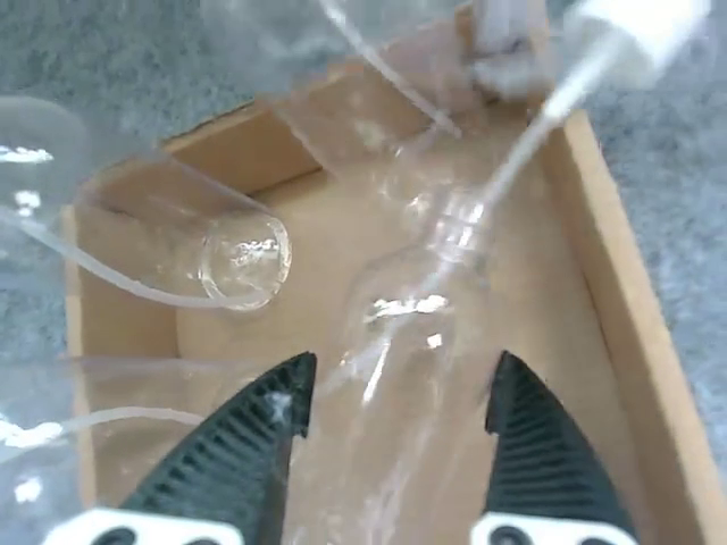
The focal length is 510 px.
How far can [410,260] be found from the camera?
0.160 meters

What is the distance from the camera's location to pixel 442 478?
145 millimetres

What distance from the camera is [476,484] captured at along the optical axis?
0.476 feet

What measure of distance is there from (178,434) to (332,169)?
4.05 inches

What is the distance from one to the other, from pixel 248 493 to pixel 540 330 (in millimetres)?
94

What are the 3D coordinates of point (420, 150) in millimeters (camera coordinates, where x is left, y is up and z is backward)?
(-15, 40, -166)

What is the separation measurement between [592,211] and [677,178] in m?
0.051

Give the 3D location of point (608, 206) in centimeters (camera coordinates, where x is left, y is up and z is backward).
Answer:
(-4.8, 1.4, -10.6)

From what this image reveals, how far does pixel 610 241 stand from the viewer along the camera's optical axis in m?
0.105

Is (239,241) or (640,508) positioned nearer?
(640,508)

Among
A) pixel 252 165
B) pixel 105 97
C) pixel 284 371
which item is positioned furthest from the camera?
pixel 105 97

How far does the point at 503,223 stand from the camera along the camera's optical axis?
15.4 centimetres

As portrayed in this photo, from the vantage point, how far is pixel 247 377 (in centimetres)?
17.8

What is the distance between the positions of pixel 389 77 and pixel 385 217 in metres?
0.044

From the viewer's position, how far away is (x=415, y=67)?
0.142 meters

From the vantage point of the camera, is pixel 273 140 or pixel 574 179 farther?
pixel 273 140

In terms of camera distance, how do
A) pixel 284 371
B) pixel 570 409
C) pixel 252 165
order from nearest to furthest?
pixel 284 371 → pixel 570 409 → pixel 252 165

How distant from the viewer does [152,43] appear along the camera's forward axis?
221 mm

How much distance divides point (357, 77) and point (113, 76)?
0.472ft

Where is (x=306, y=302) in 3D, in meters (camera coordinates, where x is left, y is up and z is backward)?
(0.024, -0.010, -0.174)

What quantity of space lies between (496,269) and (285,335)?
0.074m

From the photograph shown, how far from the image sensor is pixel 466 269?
0.154m

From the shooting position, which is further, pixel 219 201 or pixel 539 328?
pixel 219 201
